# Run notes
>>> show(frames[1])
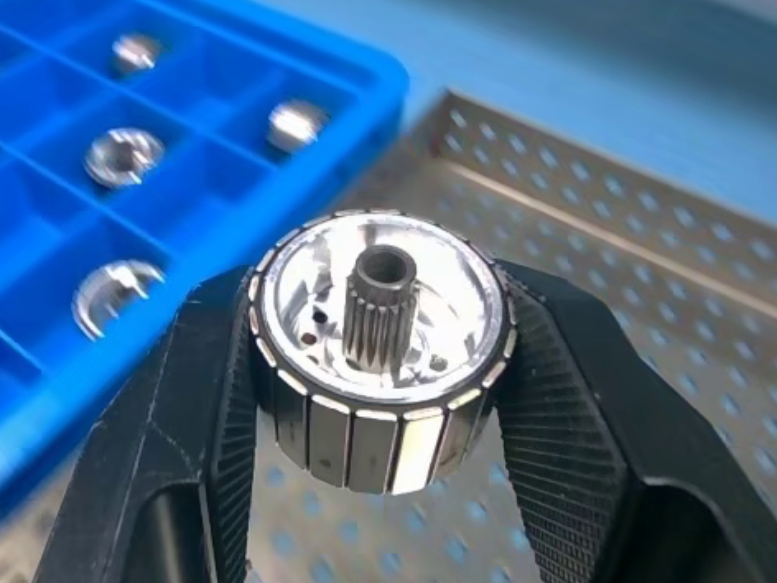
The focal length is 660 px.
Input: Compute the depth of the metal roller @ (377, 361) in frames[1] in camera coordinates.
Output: around 7.9 cm
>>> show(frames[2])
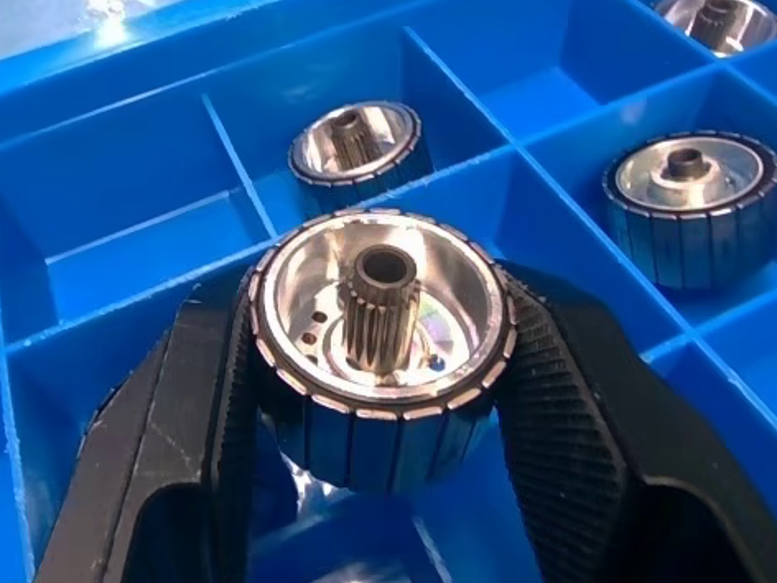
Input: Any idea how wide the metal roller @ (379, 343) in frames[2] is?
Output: around 3.2 cm
